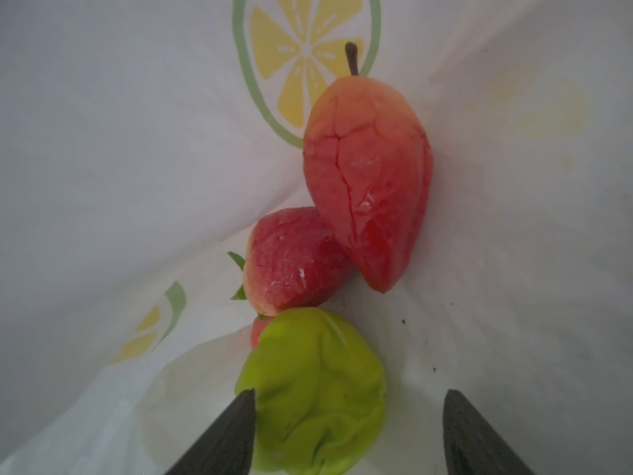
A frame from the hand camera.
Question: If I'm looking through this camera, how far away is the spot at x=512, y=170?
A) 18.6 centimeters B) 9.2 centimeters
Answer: B) 9.2 centimeters

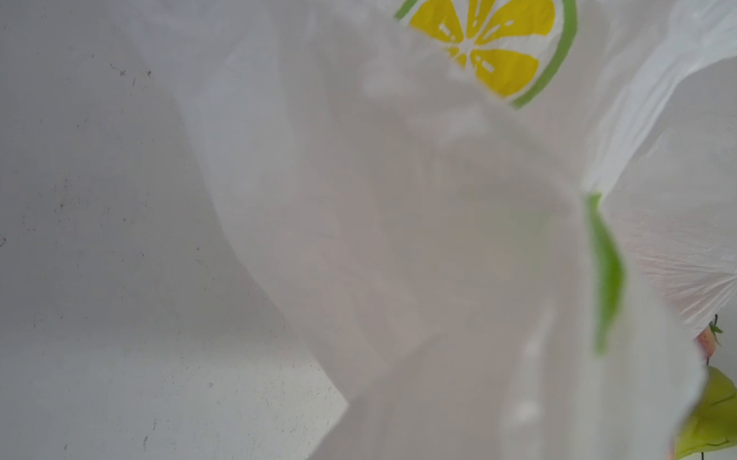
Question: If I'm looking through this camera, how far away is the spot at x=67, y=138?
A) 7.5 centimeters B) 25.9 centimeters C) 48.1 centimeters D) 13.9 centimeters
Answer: B) 25.9 centimeters

